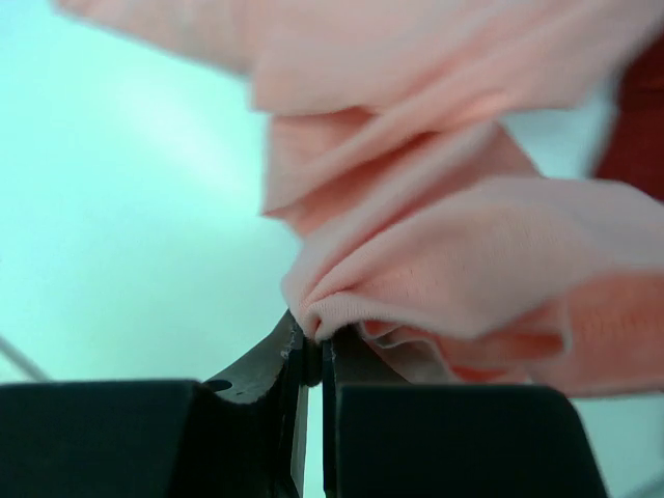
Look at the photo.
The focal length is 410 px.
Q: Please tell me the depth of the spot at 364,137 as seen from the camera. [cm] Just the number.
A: 23.5
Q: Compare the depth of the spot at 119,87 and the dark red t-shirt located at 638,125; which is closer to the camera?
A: dark red t-shirt located at 638,125
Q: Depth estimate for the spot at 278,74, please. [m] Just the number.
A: 0.255
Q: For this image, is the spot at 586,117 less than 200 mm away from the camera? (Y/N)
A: N.
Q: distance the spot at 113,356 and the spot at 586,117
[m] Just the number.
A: 0.416
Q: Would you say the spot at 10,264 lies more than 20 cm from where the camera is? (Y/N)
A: Y.
